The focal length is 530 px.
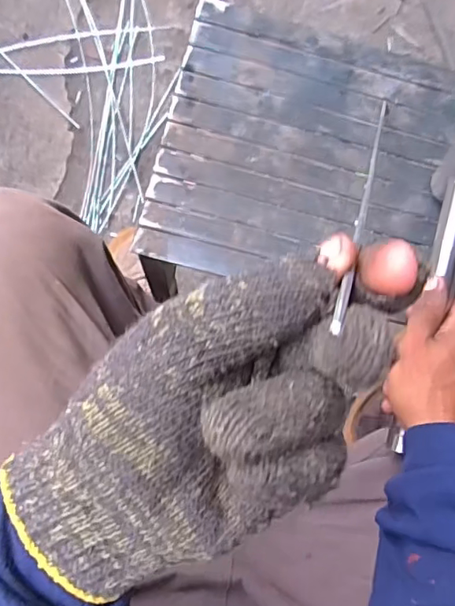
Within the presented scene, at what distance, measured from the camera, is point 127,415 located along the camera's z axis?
0.16 m

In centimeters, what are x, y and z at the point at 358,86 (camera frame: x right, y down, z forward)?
(12.4, -20.0, 51.5)

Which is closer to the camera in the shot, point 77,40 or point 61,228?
point 61,228

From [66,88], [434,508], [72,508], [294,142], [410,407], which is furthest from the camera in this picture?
[66,88]

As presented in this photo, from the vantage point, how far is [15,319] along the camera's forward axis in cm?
34.5

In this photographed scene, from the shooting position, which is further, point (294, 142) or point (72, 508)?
point (294, 142)

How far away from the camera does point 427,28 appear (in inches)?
38.84

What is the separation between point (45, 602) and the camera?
0.18 m

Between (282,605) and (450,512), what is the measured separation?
139mm

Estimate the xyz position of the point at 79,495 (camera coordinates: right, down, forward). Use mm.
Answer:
(-49, 64, 169)

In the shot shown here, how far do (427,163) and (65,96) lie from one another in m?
0.66

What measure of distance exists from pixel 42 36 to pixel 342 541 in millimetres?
939

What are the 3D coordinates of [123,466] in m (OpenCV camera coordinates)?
(-0.033, 0.051, 0.161)

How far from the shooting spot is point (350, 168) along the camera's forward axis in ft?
1.64

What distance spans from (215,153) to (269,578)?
36.1 centimetres

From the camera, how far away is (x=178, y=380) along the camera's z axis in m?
0.16

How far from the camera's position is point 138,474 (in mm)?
162

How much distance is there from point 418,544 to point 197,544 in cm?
21.8

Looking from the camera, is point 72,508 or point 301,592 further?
point 301,592

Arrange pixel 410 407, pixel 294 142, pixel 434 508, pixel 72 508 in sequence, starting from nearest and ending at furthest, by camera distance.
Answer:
1. pixel 72 508
2. pixel 434 508
3. pixel 410 407
4. pixel 294 142

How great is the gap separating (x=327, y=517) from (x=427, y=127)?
36.7 cm

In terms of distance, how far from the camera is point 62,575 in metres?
0.18

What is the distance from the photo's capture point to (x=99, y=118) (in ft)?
3.03
